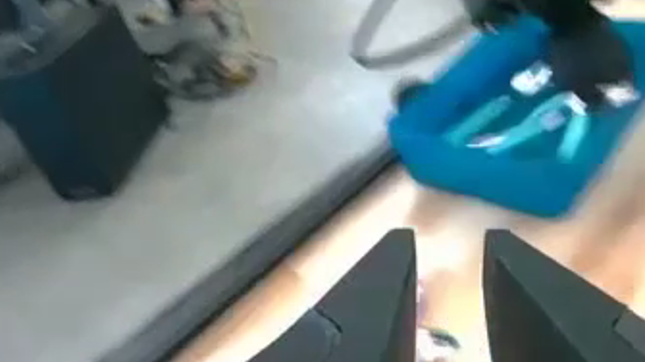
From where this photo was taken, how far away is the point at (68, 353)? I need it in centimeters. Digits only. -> 190.5
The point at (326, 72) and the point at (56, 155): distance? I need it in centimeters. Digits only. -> 120.8
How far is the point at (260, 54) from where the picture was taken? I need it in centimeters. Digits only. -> 333.6
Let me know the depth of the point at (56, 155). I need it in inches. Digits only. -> 96.7
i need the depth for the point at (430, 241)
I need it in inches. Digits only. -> 21.3
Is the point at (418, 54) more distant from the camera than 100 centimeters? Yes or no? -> yes
